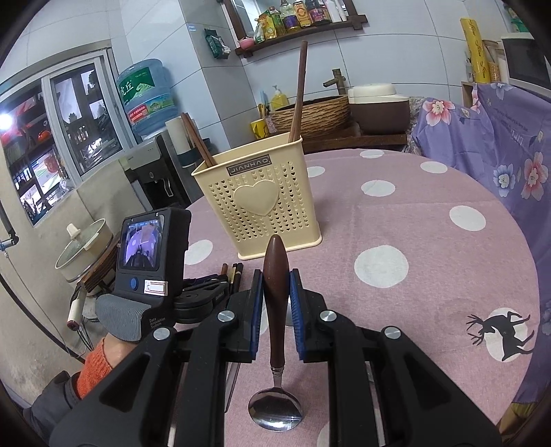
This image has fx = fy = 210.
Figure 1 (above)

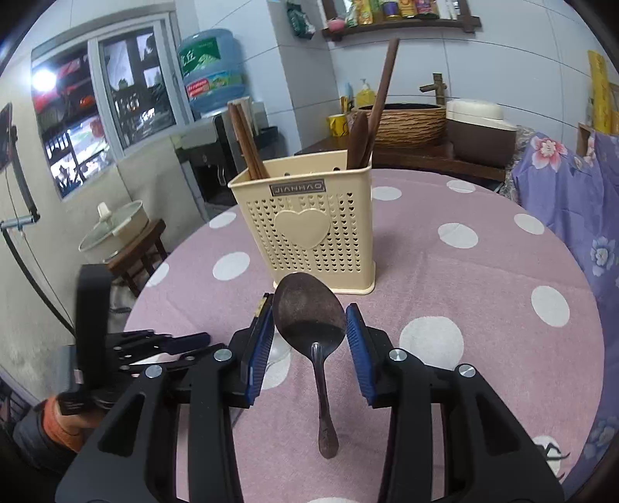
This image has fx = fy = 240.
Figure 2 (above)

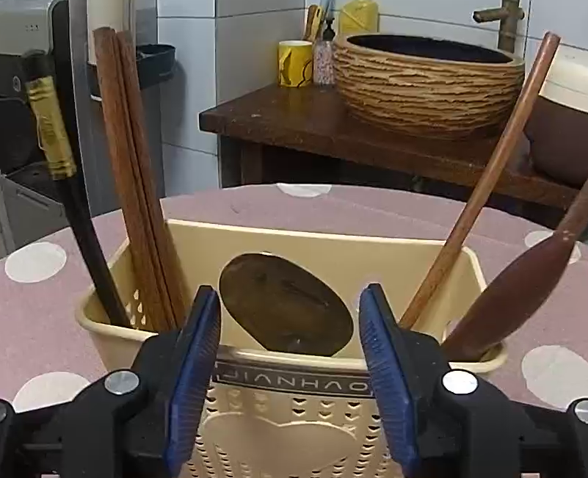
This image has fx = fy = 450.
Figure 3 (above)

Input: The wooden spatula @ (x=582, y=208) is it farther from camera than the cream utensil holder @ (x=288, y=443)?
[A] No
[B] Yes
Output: [A]
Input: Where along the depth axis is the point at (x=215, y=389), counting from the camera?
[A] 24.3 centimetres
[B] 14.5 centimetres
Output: [B]
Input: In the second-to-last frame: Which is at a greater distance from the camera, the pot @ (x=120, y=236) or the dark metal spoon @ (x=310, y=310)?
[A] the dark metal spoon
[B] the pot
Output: [B]
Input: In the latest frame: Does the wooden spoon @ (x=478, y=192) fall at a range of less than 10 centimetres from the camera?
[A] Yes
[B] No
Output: [B]
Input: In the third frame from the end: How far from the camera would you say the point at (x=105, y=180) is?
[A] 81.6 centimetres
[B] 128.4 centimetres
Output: [A]
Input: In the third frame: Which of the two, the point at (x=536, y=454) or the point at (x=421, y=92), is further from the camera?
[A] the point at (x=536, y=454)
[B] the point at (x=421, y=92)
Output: [B]
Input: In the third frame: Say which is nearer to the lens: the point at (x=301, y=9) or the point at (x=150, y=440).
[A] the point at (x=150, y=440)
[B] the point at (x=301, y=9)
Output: [A]
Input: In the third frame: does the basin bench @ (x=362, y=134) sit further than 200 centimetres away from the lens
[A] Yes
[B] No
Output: [B]
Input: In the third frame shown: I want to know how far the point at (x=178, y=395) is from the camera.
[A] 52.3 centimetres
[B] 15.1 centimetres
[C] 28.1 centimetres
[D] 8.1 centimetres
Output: [D]
